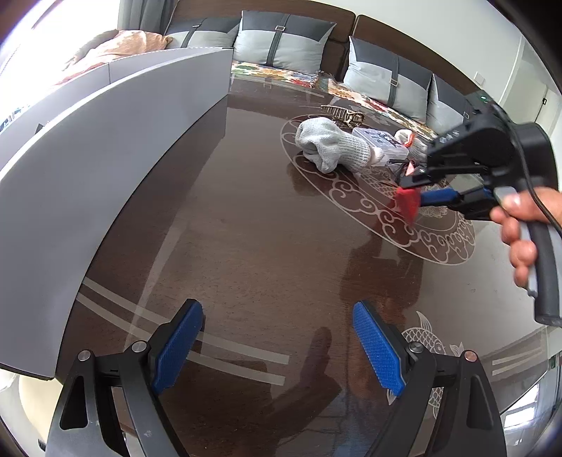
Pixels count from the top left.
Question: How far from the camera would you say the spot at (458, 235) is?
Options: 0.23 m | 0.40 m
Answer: 0.23 m

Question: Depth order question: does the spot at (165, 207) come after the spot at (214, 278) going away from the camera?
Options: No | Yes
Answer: Yes

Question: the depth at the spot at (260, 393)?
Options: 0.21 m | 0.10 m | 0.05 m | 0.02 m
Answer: 0.10 m

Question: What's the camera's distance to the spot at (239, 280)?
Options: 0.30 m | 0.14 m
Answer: 0.14 m

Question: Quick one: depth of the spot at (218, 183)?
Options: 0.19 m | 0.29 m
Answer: 0.19 m

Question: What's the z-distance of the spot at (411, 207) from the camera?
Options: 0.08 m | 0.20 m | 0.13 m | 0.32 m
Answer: 0.20 m

